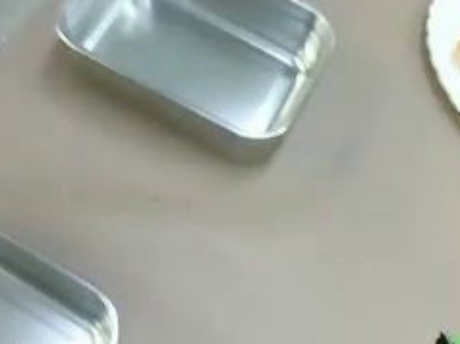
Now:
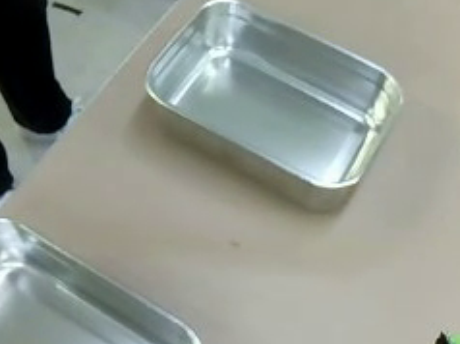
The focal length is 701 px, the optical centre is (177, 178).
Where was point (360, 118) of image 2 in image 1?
[289, 61]
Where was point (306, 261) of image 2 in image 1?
[231, 216]
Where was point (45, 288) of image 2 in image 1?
out of view
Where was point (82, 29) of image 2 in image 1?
out of view
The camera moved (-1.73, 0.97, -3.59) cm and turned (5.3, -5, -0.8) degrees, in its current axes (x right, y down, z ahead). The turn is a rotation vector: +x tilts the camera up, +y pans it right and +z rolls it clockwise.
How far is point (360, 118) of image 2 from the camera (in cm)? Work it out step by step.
Match in image 1: (289, 61)
Lens distortion: small
Without the rotation = (289, 61) rotated by (-5.3, 5, 0.8) degrees = (352, 127)
Disparity in y = 127 - 118 = 9 px, too small to triangulate
Depth ~ 58.2 cm
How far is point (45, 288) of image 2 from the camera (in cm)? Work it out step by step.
Match in image 1: out of view, so can't triangulate
Depth ~ 49.4 cm
